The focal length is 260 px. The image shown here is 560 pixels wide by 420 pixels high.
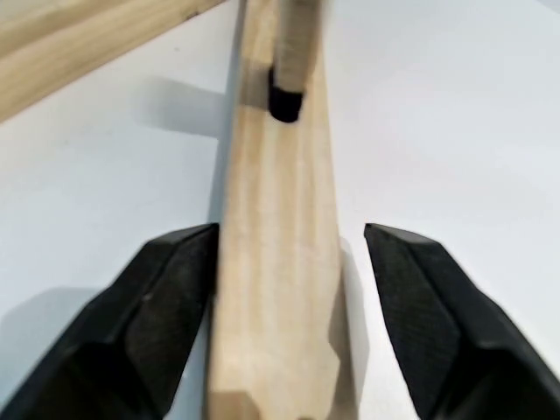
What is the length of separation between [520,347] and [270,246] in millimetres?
63

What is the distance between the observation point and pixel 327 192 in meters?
0.096

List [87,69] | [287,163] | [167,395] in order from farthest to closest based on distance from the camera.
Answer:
[87,69]
[287,163]
[167,395]

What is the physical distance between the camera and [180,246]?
70mm

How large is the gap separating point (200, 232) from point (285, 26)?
0.206 feet

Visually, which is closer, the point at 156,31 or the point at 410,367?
the point at 410,367

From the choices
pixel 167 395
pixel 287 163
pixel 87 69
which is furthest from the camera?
pixel 87 69

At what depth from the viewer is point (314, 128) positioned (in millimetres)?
103

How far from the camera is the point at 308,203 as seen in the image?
3.65 inches

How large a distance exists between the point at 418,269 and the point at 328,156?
53mm

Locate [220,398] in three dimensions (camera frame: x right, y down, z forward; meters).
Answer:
(-0.016, 0.046, 0.069)

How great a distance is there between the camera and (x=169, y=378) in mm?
64

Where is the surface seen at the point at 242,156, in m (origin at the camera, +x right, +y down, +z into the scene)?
(-0.015, -0.025, 0.097)

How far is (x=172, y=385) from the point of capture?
0.216 feet

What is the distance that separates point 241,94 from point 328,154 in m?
0.043

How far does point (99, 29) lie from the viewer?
12.8 cm

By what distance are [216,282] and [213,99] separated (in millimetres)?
99

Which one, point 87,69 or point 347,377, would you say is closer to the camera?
point 347,377

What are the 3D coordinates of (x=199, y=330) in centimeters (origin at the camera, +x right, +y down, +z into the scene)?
(-2.7, 3.5, 8.7)

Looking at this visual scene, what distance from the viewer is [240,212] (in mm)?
90

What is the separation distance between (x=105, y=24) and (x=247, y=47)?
0.247 feet

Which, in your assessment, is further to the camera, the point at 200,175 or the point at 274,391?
the point at 200,175

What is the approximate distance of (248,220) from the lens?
3.47 inches
